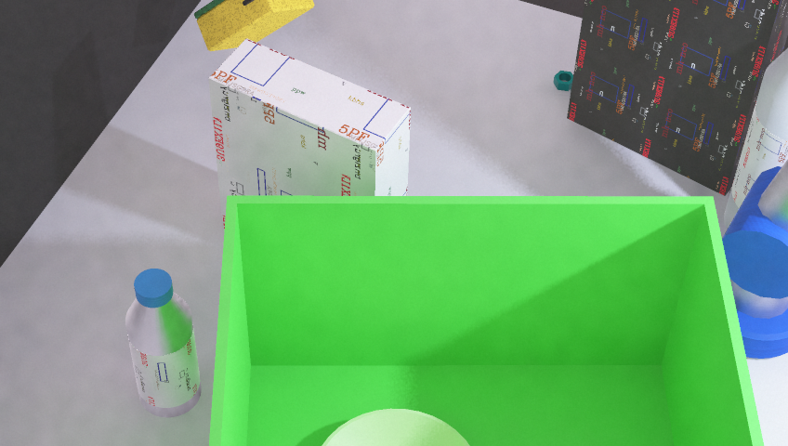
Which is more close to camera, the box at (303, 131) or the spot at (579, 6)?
The box at (303, 131) is closer to the camera.
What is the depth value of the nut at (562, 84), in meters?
Close to 1.57m.
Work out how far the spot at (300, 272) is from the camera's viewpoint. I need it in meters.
It's roughly 1.24m from the lens.
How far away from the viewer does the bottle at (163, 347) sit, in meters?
Estimated at 1.23m.
